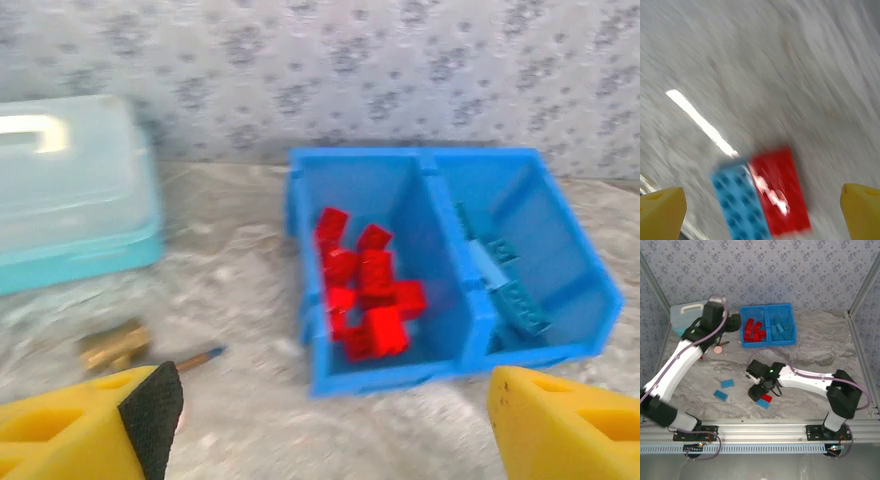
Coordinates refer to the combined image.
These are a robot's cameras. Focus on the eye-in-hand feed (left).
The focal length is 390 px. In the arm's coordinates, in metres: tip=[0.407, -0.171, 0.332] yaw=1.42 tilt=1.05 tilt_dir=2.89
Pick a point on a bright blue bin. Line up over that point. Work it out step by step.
Bright blue bin: at (380, 380)
Spot straight below the gripper: (270, 473)
Error right in the image: about 0.090 m
Error up in the image: about 0.072 m
Image right, in the arm's axes = (cos(yaw), sin(yaw)) = (cos(1.42), sin(1.42)) = (0.150, 0.989)
Image up, in the arm's axes = (-sin(yaw), cos(yaw)) = (-0.989, 0.150)
Move = error right * image right + error up * image up = 0.090 * (0.150, 0.989) + 0.072 * (-0.989, 0.150) = (-0.058, 0.100) m
New position = tip + move = (0.407, -0.171) + (-0.058, 0.100) = (0.349, -0.071) m
Length of the move = sqrt((-0.058)^2 + 0.100^2) = 0.116 m
Already lined up (within 0.02 m)? 0.116 >= 0.02, so no
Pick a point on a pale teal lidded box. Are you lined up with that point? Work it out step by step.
Pale teal lidded box: at (70, 191)
Spot straight below the gripper: (270, 473)
Error right in the image: about -0.191 m
Error up in the image: about 0.194 m
Image right, in the arm's axes = (cos(yaw), sin(yaw)) = (cos(1.42), sin(1.42)) = (0.150, 0.989)
Image up, in the arm's axes = (-sin(yaw), cos(yaw)) = (-0.989, 0.150)
Move = error right * image right + error up * image up = -0.191 * (0.150, 0.989) + 0.194 * (-0.989, 0.150) = (-0.221, -0.160) m
New position = tip + move = (0.407, -0.171) + (-0.221, -0.160) = (0.186, -0.331) m
Length of the move = sqrt((-0.221)^2 + (-0.160)^2) = 0.273 m
Lined up (within 0.02 m)? 0.273 >= 0.02, so no
